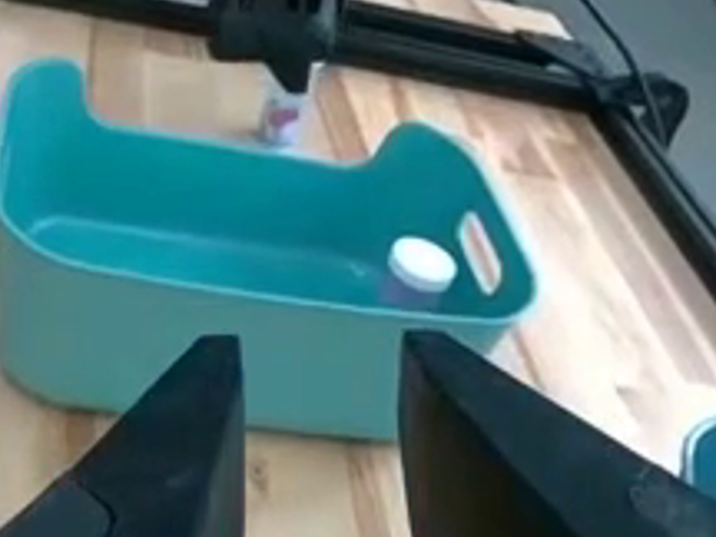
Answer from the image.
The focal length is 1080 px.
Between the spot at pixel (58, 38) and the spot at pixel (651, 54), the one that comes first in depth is the spot at pixel (58, 38).
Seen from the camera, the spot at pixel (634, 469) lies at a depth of 8 centimetres.
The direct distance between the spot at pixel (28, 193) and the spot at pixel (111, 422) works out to 11 centimetres.
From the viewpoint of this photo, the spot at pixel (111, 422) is 39 centimetres away.
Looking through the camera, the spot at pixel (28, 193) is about 44 centimetres away.
